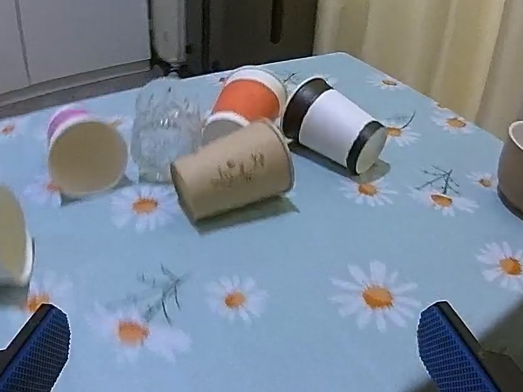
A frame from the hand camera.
<question>How far is the orange-and-white cup @ (x=254, y=94) from where the picture was taken? (Unit: m) Number only.</question>
<answer>0.438</answer>
<question>I'm curious how wide the tan paper cup @ (x=246, y=168) is. (Unit: m) Number only.</question>
<answer>0.058</answer>
<question>Before I go further, how long is the tan paper cup @ (x=246, y=168)? (Unit: m) Number only.</question>
<answer>0.097</answer>
